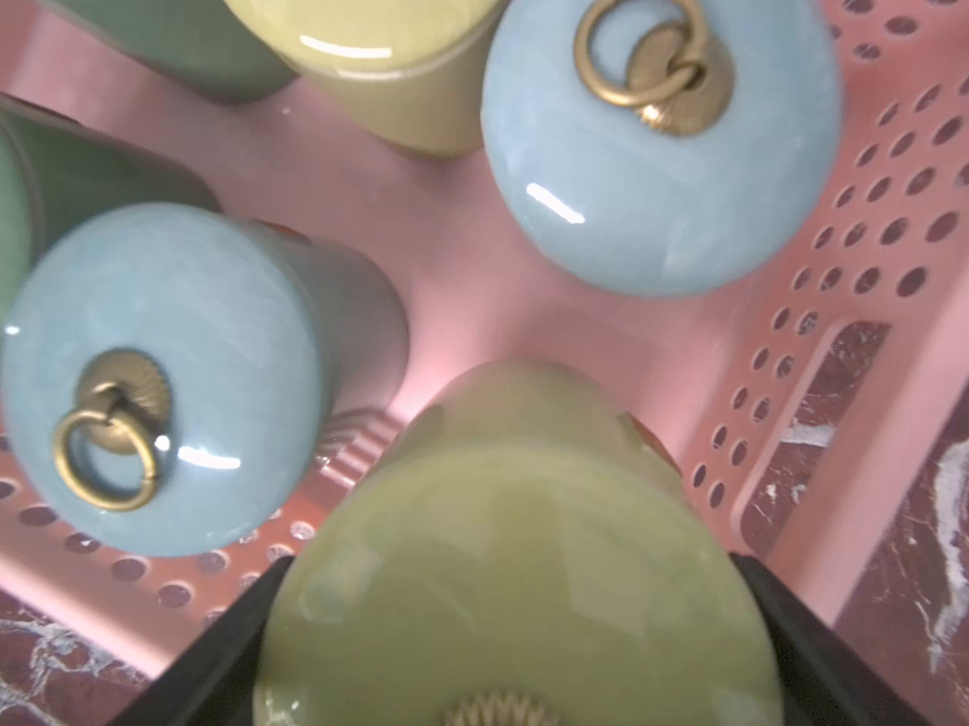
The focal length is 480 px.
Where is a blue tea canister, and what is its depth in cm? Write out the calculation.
Pixel: (663, 97)
Edge pixels: (500, 188), (822, 22)
Apparent size = √((822 - 500)² + (188 - 22)²) = 362 px
Physical size ≈ 7.7 cm
Distance from the camera = focal length × physical size / apparent size = 480 × 7.7 / 362 = 10.2 cm
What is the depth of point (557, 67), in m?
0.100
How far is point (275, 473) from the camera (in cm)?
11.3
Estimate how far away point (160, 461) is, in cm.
10.5
